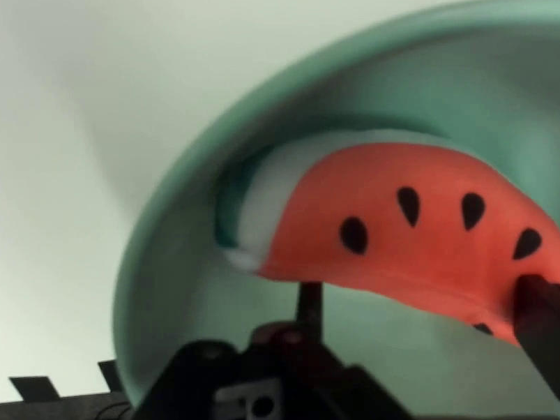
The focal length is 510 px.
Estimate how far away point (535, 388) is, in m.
0.18
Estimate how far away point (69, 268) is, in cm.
20.8
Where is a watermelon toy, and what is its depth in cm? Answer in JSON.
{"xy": [364, 211], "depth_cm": 14.2}
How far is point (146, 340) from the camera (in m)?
0.12
